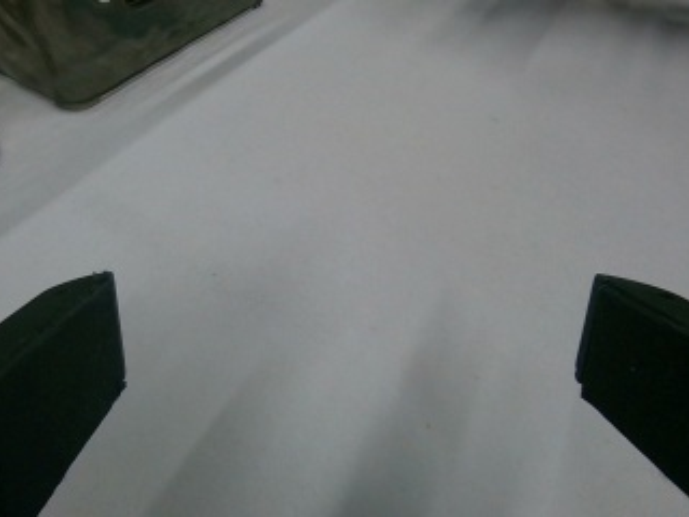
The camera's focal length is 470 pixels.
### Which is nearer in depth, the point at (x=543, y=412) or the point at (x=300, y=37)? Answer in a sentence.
In the comparison between the point at (x=543, y=412) and the point at (x=300, y=37), the closer to the camera is the point at (x=543, y=412).

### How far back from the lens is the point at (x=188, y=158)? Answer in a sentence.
In this image, the depth of the point at (x=188, y=158) is roughly 185 millimeters.

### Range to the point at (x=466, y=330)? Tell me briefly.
The point at (x=466, y=330) sits 159 millimeters from the camera.

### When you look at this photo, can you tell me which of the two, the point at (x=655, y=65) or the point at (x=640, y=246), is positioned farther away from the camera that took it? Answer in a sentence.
When the point at (x=655, y=65) and the point at (x=640, y=246) are compared by camera distance, the farther is the point at (x=655, y=65).

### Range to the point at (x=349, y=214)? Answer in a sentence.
From the viewpoint of this photo, the point at (x=349, y=214) is 182 millimeters away.

